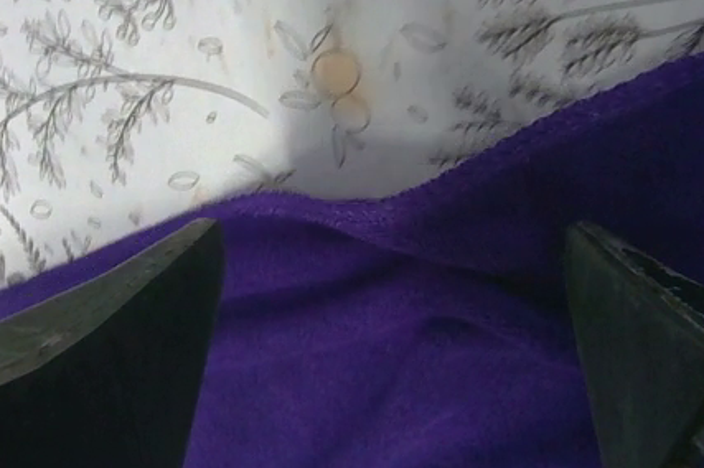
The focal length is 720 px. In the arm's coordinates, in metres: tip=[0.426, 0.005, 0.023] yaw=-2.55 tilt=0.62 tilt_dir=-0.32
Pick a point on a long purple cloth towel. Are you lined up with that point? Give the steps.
Long purple cloth towel: at (391, 417)
Spot straight below the gripper: (421, 196)
Gap right in the picture ≈ -0.006 m
Gap up in the picture ≈ -0.067 m
Picture right, in the arm's axes = (cos(yaw), sin(yaw)) = (cos(-2.55), sin(-2.55)) = (-0.830, -0.558)
Picture up, in the arm's axes = (-sin(yaw), cos(yaw)) = (0.558, -0.830)
Move = gap right × picture right + gap up × picture up = -0.006 × (-0.830, -0.558) + (-0.067) × (0.558, -0.830) = (-0.032, 0.059) m
Target = tip + move = (0.426, 0.005) + (-0.032, 0.059) = (0.394, 0.064) m
Distance to move = √((-0.032)² + 0.059²) = 0.067 m
Lined up (within 0.02 m)? 0.067 ≥ 0.02, so no
